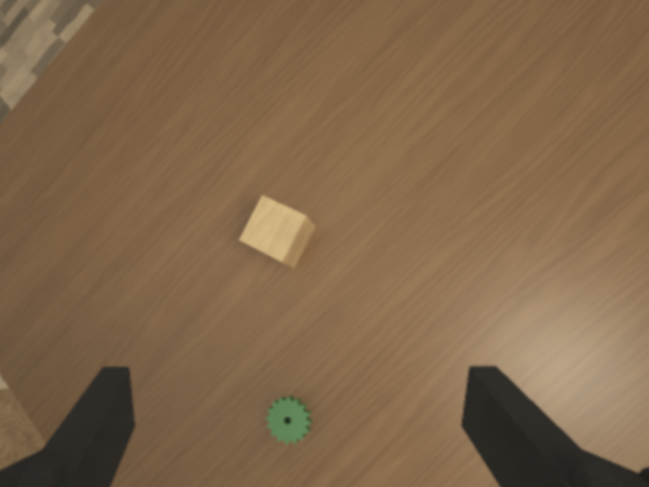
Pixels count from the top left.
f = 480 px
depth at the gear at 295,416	35.8 centimetres
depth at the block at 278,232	35.7 centimetres
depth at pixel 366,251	38.3 centimetres
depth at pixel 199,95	43.4 centimetres
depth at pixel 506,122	38.3 centimetres
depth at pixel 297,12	43.2 centimetres
